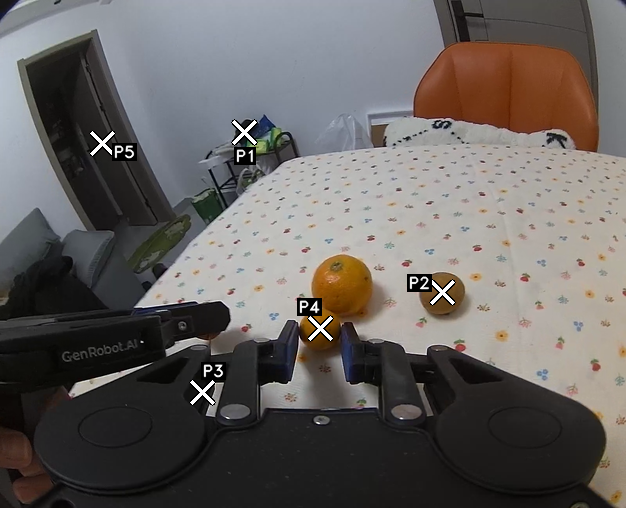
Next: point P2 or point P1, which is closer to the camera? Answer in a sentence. Point P2 is nearer the lens.
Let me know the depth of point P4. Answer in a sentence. It's roughly 5.4 in from the lens.
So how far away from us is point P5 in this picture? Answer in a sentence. It's roughly 83.1 in from the lens.
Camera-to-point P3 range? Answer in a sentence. Point P3 sits about 2.9 in away.
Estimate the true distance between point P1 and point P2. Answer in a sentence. I get 72.2 in.
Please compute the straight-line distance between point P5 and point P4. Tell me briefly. Roughly 124.2 in.
